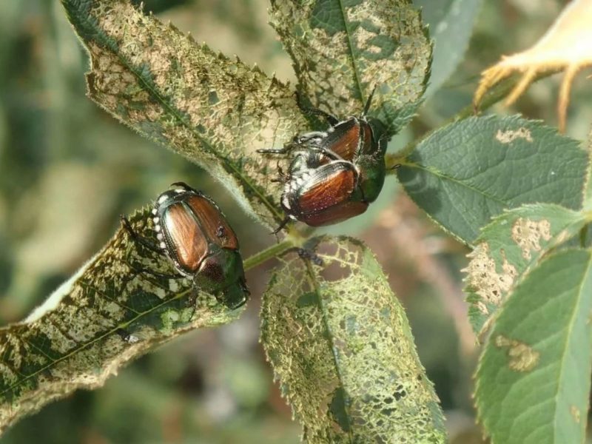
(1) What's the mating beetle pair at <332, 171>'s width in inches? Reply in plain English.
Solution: 0.3in, roughly.
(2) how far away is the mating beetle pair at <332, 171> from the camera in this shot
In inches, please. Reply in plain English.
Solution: Roughly 3.5in.
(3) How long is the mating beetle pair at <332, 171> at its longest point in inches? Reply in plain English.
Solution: Best guess, 0.6in.
